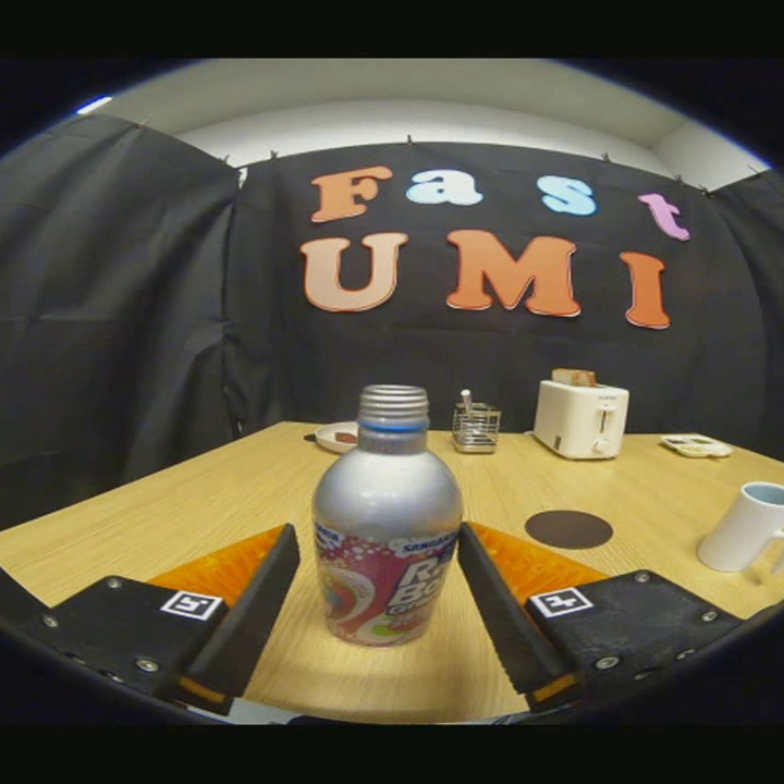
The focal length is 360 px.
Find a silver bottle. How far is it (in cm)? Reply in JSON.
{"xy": [387, 512], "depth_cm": 12.4}
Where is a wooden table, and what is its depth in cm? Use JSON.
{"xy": [173, 501], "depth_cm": 35.2}
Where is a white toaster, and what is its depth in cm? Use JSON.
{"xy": [580, 418], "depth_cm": 51.1}
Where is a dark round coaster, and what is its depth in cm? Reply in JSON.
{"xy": [568, 529], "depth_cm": 30.5}
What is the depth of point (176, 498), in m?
0.361
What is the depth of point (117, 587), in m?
0.068
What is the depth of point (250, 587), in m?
0.092
